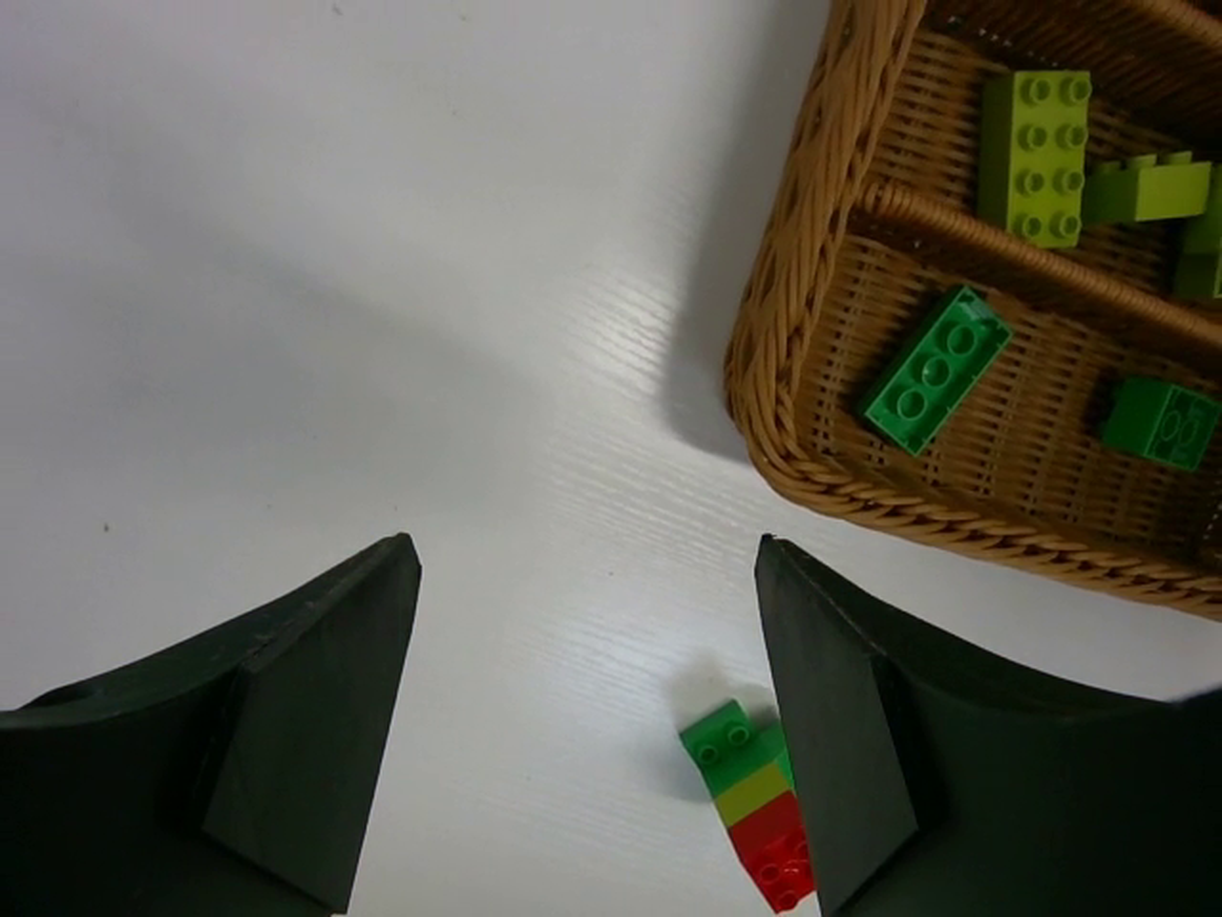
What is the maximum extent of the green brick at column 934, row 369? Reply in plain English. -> Roughly 0.064 m.
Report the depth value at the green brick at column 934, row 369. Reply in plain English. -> 0.303 m or so.
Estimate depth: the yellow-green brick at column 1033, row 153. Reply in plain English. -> Somewhere near 0.279 m.
